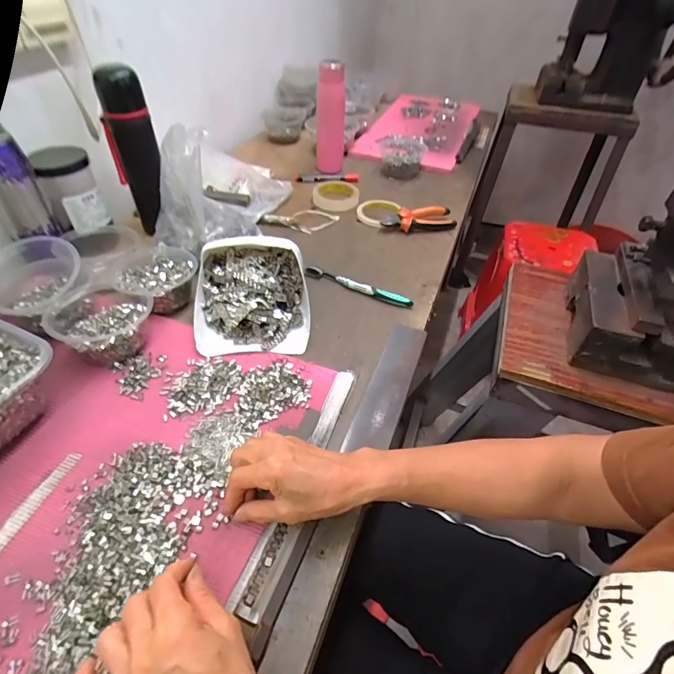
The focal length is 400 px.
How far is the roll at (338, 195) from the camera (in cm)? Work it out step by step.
Opposite edges: (312, 196), (359, 196)
Actual size parallel to the image plane: about 10.3 cm
Size in the image = 359 - 312 = 47 px
Distance from the camera = focal length * actual size / size in the image = 400 * 10.3 / 47 = 87.7 cm
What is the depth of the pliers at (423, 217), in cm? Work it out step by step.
Opposite edges: (379, 224), (455, 220)
Actual size parallel to the image plane: about 14.9 cm
Size in the image = sqrt((455 - 379)^2 + (224 - 220)^2) = 76 px
Distance from the camera = focal length * actual size / size in the image = 400 * 14.9 / 76 = 78.4 cm
